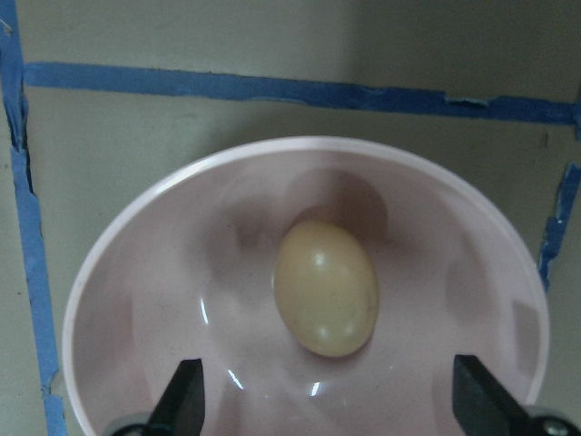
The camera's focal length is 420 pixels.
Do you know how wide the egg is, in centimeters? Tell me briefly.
About 4.1 cm.
